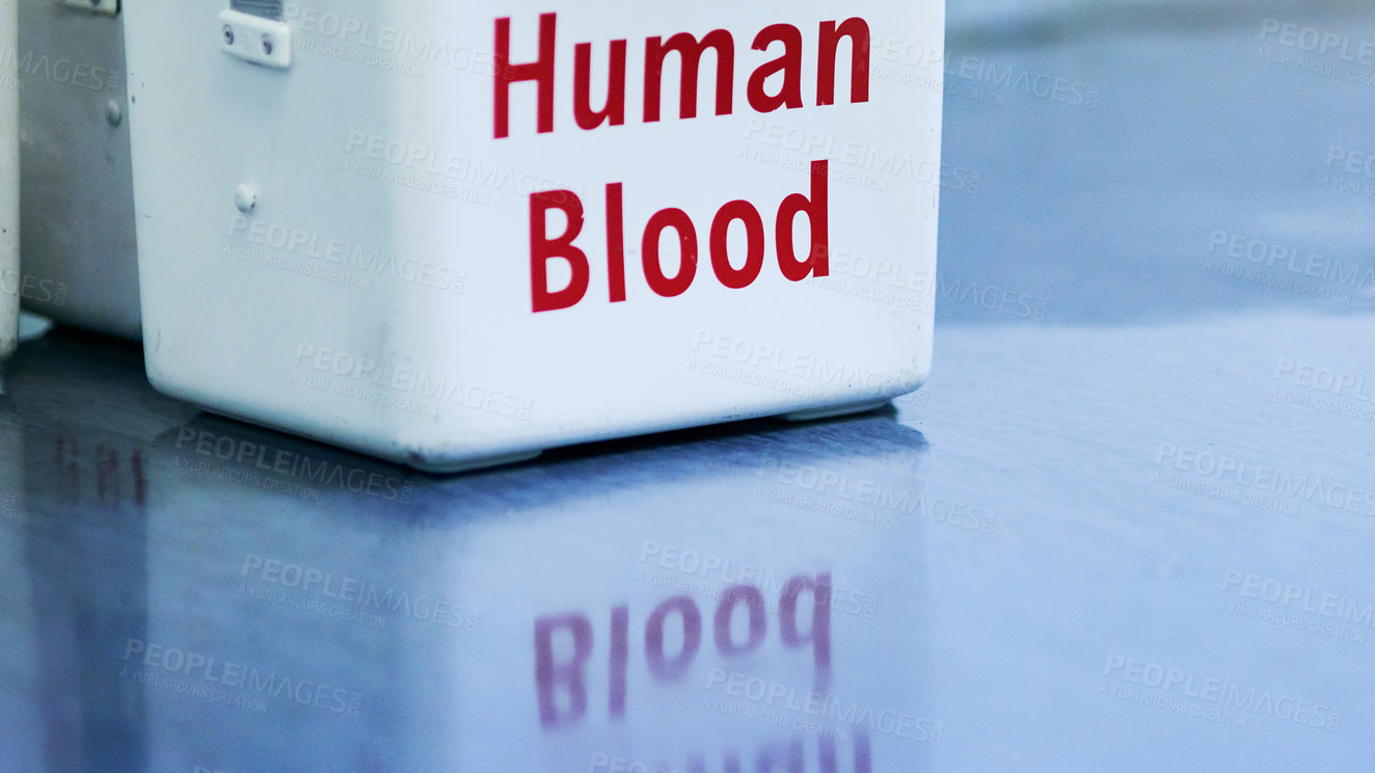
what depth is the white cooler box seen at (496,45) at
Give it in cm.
roughly 115 cm
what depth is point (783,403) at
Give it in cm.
roughly 124 cm
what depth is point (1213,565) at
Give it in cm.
roughly 111 cm
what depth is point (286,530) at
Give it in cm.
roughly 114 cm
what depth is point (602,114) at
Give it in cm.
roughly 118 cm
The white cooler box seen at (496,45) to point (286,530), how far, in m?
roughly 0.19 m
